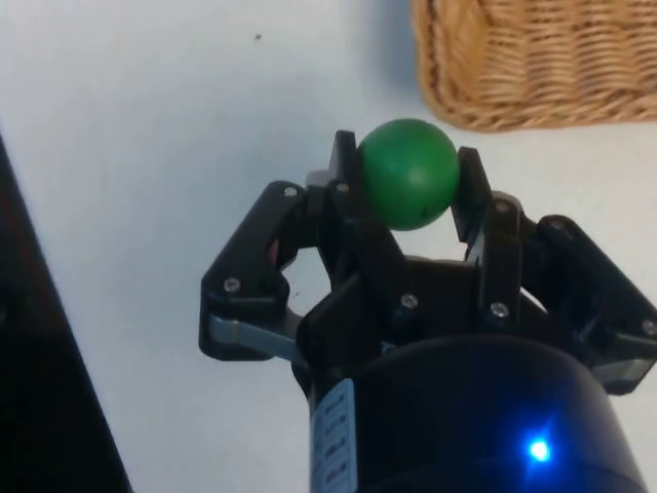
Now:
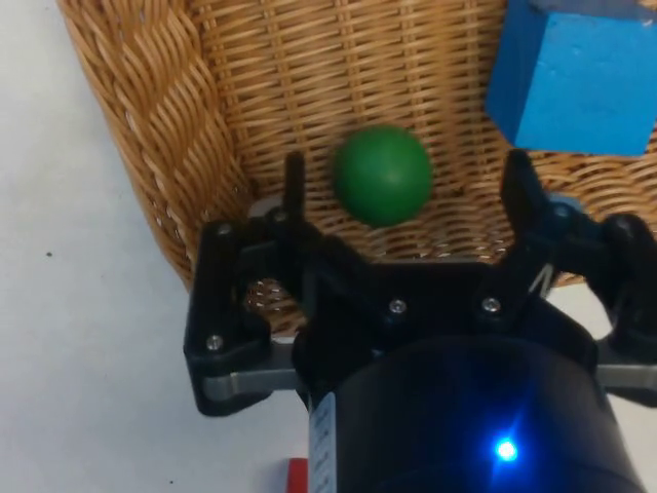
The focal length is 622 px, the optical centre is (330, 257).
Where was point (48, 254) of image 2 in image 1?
[257, 36]
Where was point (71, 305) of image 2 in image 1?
[260, 96]
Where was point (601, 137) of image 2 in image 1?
out of view
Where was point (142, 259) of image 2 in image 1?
[339, 58]
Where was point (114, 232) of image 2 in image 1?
[322, 25]
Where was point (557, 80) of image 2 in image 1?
out of view
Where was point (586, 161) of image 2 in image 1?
out of view
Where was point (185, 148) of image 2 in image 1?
out of view
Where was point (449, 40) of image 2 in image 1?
out of view
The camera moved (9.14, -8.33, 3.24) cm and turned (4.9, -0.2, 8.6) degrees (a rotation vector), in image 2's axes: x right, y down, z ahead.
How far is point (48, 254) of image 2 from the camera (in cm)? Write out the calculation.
Match in image 1: (257, 36)
Lens distortion: small
Without the rotation = (257, 36) rotated by (-4.9, 0.2, -8.6) degrees = (234, 107)
Parallax in x = 234 − 48 = 186 px
Pixels from centre = 234 − 330 = -96 px
Depth = (focal length × move right − pixels from centre × move ahead) / parallax = (622 × 9.14 − (-96) × 3.24) / 186 = (5685.08 − (-311.04)) / 186 = 5996.12 / 186 = 32.2 cm
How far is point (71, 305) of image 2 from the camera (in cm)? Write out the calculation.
Match in image 1: (260, 96)
Lens distortion: small
Without the rotation = (260, 96) rotated by (-4.9, 0.2, -8.6) degrees = (244, 163)
Parallax in x = 244 − 71 = 173 px
Pixels from centre = 244 − 330 = -86 px
Depth = (focal length × move right − pixels from centre × move ahead) / parallax = (622 × 9.14 − (-86) × 3.24) / 173 = (5685.08 − (-278.64)) / 173 = 5963.72 / 173 = 34.5 cm
